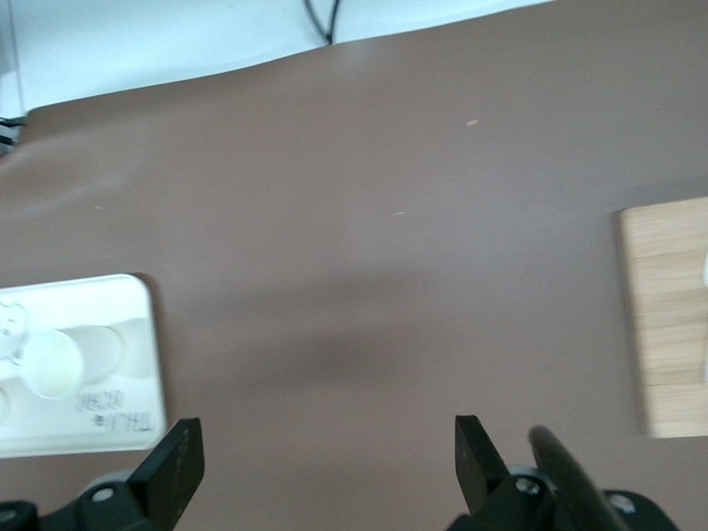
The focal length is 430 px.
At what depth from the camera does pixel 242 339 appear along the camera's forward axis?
0.516 m

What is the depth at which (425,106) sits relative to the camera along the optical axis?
47.5cm

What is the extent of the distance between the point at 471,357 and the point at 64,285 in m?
0.517

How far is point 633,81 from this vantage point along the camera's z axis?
442 mm

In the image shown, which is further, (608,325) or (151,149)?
(151,149)

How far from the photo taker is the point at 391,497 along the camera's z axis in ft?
1.615

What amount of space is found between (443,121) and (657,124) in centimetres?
21.9

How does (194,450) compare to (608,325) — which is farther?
(608,325)

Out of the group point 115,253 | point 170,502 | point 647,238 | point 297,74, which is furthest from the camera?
point 115,253

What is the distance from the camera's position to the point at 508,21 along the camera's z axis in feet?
1.505

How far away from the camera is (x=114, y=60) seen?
53.1 centimetres

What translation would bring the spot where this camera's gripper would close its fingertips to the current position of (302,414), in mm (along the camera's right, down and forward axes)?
(-53, 115, 343)

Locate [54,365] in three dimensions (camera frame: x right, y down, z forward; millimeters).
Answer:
(-347, 113, 486)

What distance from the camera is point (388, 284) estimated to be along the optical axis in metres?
0.487

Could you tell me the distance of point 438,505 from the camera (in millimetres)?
484

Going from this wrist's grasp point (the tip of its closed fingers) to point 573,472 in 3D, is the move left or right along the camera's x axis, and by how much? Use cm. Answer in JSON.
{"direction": "right", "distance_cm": 6.7}

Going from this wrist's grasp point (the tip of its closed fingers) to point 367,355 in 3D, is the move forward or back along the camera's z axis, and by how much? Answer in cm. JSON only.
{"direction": "forward", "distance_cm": 32.9}

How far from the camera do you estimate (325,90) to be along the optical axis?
1.613 ft

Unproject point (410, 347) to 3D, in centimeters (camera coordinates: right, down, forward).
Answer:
(6.1, 9.1, 48.4)

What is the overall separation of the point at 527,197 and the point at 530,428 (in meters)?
0.251

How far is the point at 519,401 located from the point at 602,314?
5.04 inches

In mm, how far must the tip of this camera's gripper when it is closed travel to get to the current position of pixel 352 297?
331

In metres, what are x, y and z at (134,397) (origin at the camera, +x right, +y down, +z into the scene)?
(-0.282, 0.165, 0.539)

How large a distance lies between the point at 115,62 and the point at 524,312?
1.892 feet

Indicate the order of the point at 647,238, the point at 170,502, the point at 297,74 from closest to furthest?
the point at 170,502 → the point at 647,238 → the point at 297,74

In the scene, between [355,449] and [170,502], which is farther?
[355,449]

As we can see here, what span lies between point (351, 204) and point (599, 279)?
0.280 meters
